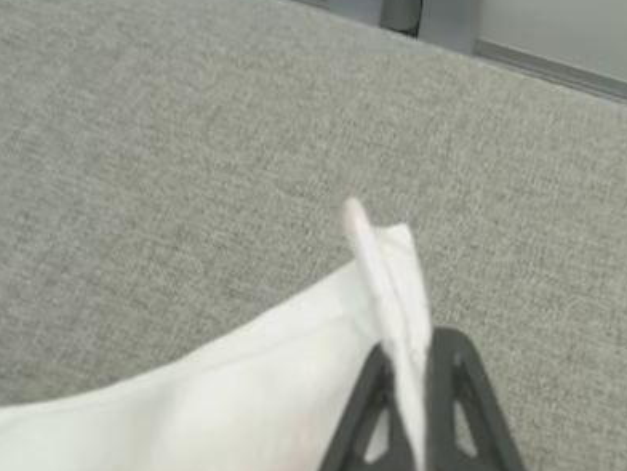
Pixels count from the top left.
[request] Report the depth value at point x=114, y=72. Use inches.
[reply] roughly 7.8 in
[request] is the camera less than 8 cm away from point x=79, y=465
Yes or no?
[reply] no
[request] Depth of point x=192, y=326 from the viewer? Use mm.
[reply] roughly 152 mm
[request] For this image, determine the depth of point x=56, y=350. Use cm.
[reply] roughly 14.9 cm
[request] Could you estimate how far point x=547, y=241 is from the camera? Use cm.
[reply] roughly 15.8 cm
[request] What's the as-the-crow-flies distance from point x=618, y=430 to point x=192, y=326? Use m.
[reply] roughly 0.080 m
